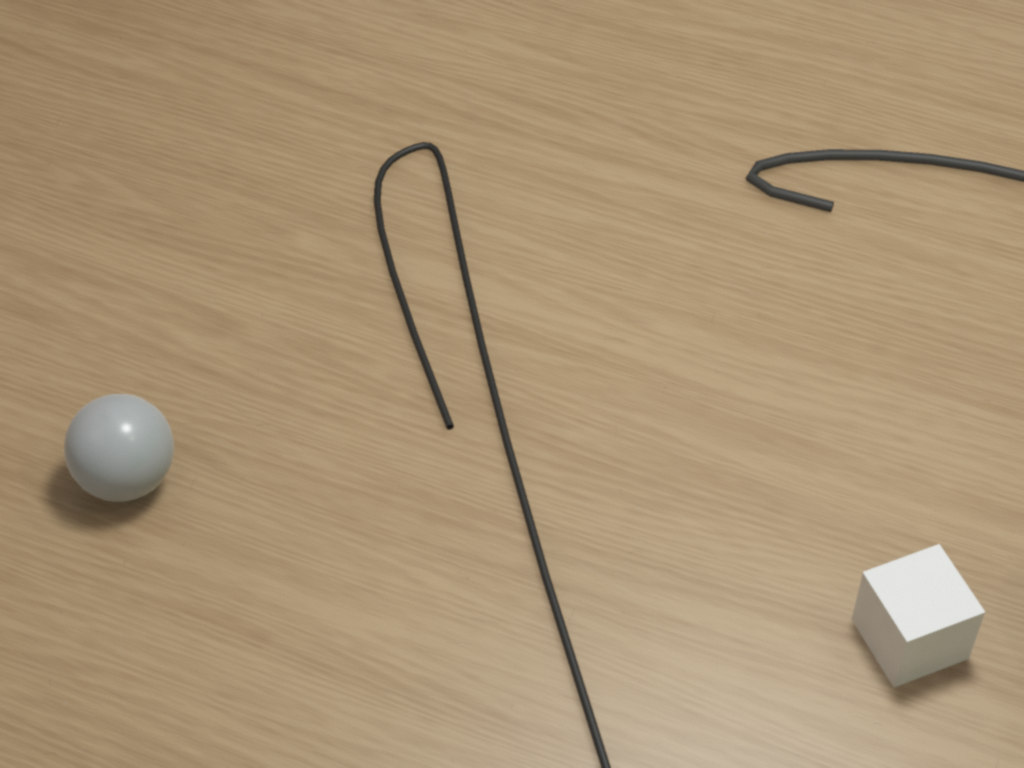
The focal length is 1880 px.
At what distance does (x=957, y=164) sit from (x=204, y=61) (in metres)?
0.362

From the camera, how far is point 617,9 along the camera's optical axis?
36.84 inches

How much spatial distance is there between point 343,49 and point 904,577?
0.402 m

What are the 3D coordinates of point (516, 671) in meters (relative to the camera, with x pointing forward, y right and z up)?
(0.694, 0.002, -0.106)

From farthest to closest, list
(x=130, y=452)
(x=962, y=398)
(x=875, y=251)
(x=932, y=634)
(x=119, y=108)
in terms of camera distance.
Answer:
(x=119, y=108) > (x=875, y=251) > (x=962, y=398) > (x=130, y=452) > (x=932, y=634)

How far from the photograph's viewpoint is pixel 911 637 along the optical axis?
66.5 cm

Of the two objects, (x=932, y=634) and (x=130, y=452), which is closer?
(x=932, y=634)

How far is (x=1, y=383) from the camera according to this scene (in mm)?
785

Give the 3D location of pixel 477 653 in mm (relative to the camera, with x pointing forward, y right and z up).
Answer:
(699, -13, -101)

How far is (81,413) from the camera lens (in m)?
0.725

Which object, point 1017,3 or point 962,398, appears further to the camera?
point 1017,3

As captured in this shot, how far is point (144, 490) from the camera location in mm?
729

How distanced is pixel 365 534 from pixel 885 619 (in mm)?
202

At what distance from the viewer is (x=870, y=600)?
684mm

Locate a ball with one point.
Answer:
[118, 447]

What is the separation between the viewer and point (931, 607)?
0.673 meters

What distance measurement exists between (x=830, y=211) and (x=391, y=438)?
0.230 meters

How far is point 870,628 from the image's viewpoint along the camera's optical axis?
693mm
